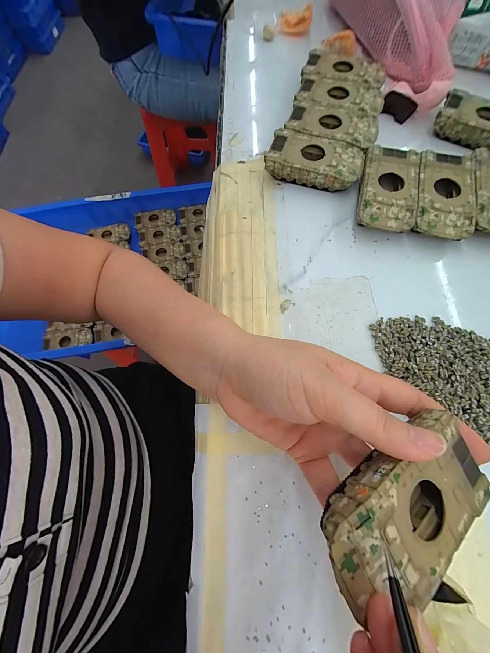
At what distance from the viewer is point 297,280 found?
23.8cm

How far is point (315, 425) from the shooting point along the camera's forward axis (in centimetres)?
15.8

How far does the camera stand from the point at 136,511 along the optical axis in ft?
0.840

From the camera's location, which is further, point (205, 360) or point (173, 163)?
point (173, 163)

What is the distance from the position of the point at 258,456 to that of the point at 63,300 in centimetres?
20.9

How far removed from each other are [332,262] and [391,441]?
173 millimetres

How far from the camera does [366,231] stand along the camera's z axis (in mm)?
251

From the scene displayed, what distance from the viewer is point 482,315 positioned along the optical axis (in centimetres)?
22.0

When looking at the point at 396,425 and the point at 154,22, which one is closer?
the point at 396,425

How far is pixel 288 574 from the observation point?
16.6cm

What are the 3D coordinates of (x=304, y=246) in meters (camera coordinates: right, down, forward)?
(0.060, -0.080, 0.250)

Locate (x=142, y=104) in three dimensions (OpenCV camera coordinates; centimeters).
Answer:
(-29.6, -64.0, 72.1)

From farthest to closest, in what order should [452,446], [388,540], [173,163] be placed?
[173,163] → [452,446] → [388,540]

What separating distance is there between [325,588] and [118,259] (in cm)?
31.5

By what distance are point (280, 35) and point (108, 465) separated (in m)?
0.609

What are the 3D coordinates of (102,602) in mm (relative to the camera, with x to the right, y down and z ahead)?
(-129, 250, 225)

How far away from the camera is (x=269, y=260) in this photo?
24.4cm

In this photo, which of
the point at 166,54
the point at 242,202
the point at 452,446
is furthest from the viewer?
the point at 166,54

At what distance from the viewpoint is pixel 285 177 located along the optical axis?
0.884ft

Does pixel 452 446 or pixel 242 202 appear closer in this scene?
pixel 452 446

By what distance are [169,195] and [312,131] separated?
0.415 metres

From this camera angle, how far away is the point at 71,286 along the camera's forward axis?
21.9 centimetres

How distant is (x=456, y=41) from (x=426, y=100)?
12.0 cm
